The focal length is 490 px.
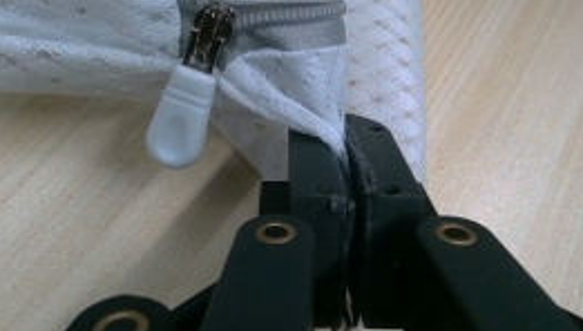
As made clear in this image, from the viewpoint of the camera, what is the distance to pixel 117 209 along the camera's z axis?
0.106 m

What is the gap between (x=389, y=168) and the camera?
8.2cm

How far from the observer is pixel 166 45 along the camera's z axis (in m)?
0.080

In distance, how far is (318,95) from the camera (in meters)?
0.091

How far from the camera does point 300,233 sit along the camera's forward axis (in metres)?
0.068

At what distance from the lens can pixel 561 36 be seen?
0.496ft

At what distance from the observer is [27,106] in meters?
0.110

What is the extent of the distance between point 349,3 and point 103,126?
0.067 metres

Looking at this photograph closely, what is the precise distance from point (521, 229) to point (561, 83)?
0.167 feet

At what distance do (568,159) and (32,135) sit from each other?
0.452ft

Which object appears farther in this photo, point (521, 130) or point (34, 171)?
point (521, 130)

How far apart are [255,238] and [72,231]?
0.177 ft

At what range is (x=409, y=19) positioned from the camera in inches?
4.95

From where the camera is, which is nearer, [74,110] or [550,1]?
[74,110]

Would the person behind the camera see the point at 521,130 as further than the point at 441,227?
Yes

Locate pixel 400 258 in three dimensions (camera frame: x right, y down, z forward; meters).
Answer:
(0.017, 0.014, 0.075)

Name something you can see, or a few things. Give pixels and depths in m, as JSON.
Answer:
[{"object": "grey zipper", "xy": [266, 14], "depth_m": 0.088}]

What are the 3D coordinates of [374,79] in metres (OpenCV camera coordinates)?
(0.019, -0.020, 0.112)
